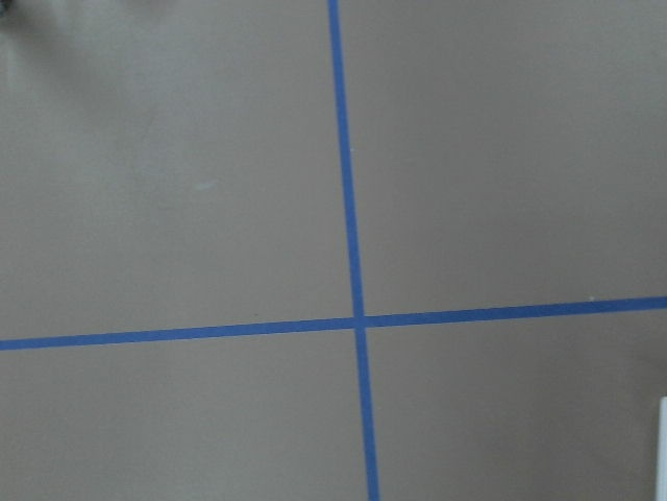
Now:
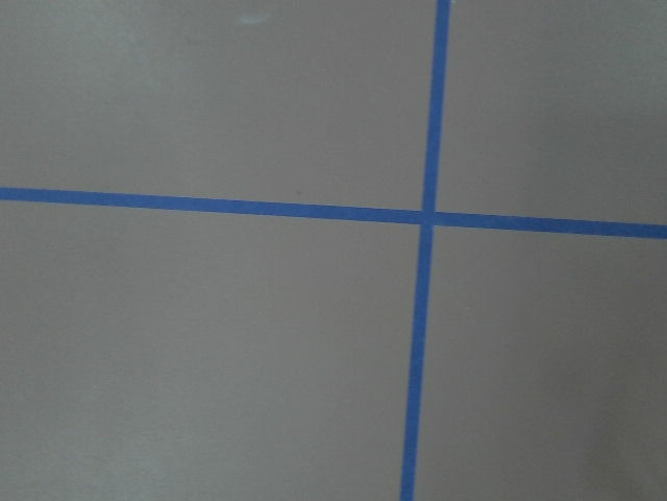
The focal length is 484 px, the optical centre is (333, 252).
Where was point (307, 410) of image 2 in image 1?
[334, 488]
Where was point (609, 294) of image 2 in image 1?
[597, 364]
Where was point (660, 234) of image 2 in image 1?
[638, 304]
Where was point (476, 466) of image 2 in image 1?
out of view
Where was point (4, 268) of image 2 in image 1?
[82, 378]
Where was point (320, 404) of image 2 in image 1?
[344, 481]
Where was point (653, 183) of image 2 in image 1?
[624, 258]
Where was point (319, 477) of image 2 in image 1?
out of view
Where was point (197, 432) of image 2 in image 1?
out of view
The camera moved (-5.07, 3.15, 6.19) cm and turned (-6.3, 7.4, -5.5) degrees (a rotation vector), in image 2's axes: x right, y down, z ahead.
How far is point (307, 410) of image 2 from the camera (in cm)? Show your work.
Match in image 1: (334, 488)
Lens distortion: small
Corrected for the turn = (334, 488) rotated by (6.3, -7.4, 5.5) degrees = (253, 424)
Disparity in x = 253 − 307 = -54 px
Pixels from centre = 253 − 333 = -80 px
Depth = (focal length × move right − pixels from centre × move ahead) / disparity = (484 × (-5.07) − (-80) × 6.19) / (-54) = (-2453.88 − (-495.2)) / (-54) = -1958.68 / (-54) = 36.3 cm
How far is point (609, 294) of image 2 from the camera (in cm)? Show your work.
Match in image 1: (597, 364)
Lens distortion: small
Corrected for the turn = (597, 364) rotated by (6.3, -7.4, 5.5) degrees = (508, 324)
Disparity in x = 508 − 609 = -101 px
Pixels from centre = 508 − 333 = 175 px
Depth = (focal length × move right − pixels from centre × move ahead) / disparity = (484 × (-5.07) − 175 × 6.19) / (-101) = (-2453.88 − 1083.25) / (-101) = -3537.13 / (-101) = 35.0 cm
